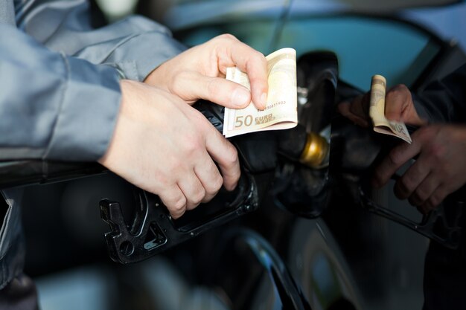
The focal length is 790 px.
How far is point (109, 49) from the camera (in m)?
0.959
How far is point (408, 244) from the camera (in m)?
0.709
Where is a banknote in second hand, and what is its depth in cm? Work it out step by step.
Location: (275, 98)
Edge pixels: (228, 137), (295, 52)
Apparent size = √((295 − 228)² + (137 − 52)²) = 108 px
Physical size ≈ 10.2 cm
Distance from the camera = focal length × physical size ÷ apparent size = 790 × 10.2 ÷ 108 = 74.6 cm
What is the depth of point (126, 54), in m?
0.936
